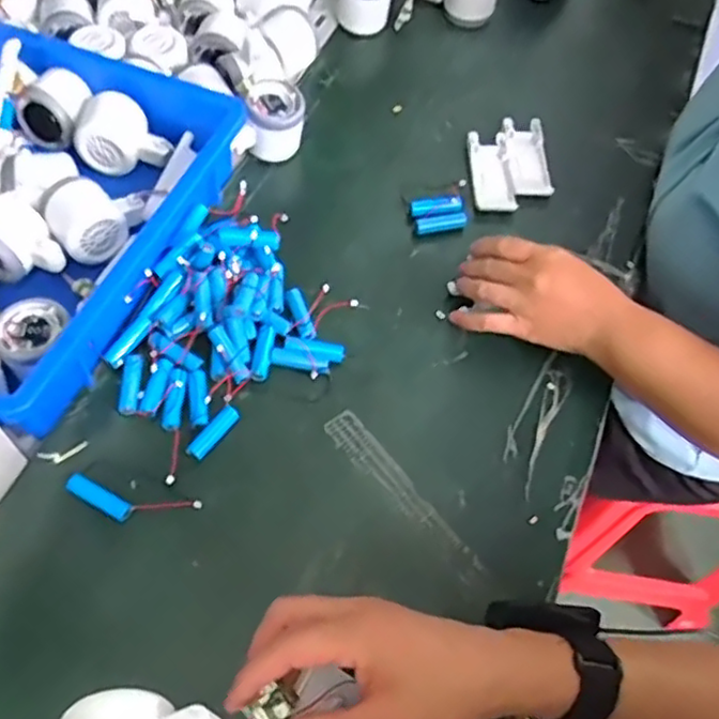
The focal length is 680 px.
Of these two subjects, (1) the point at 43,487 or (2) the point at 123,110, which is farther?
(2) the point at 123,110

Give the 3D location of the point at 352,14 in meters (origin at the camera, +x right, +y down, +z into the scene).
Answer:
(-0.011, -0.389, 0.838)

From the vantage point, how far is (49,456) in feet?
1.66

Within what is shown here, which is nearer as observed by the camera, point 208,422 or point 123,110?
point 208,422

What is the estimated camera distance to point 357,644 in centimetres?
33.7

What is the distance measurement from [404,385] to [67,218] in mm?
328

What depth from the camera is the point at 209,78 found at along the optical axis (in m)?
0.71

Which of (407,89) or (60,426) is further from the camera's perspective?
(407,89)

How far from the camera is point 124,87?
0.69m

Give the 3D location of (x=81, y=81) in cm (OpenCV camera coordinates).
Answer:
(-27.3, -26.7, 69.1)

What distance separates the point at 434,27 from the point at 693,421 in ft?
1.97

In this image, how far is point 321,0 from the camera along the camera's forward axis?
883 mm

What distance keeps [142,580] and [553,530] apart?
0.31 metres

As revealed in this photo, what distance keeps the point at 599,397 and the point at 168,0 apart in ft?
2.10

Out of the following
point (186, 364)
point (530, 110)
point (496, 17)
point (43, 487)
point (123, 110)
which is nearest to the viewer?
point (43, 487)

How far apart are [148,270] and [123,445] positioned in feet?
0.51

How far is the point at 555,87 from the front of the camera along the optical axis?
826 millimetres

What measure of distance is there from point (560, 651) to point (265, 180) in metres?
0.54

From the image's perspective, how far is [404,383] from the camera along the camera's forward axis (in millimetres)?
593

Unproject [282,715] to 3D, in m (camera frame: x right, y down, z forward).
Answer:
(-0.041, 0.189, 0.336)

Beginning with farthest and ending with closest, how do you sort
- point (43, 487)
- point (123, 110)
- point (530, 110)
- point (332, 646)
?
point (530, 110), point (123, 110), point (43, 487), point (332, 646)

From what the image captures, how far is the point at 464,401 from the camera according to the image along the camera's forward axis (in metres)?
0.60

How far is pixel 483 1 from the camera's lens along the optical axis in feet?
2.81
